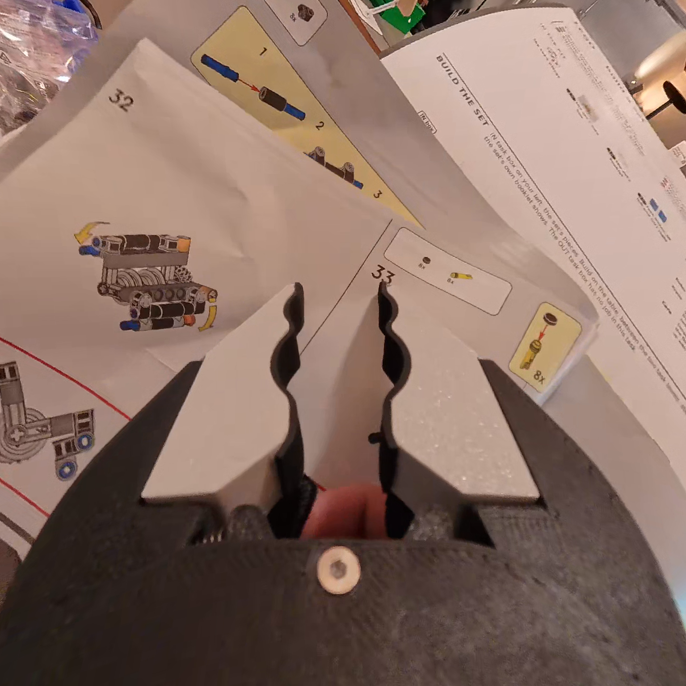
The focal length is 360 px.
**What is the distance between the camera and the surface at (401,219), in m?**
Around 0.150 m.

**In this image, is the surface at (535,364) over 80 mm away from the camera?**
yes

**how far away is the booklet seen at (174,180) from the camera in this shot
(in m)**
Maybe 0.146 m.

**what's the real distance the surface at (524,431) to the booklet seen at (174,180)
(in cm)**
Close to 15.6 cm.

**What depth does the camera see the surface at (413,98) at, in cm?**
Approximately 16.7 cm.

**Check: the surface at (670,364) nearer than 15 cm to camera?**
no

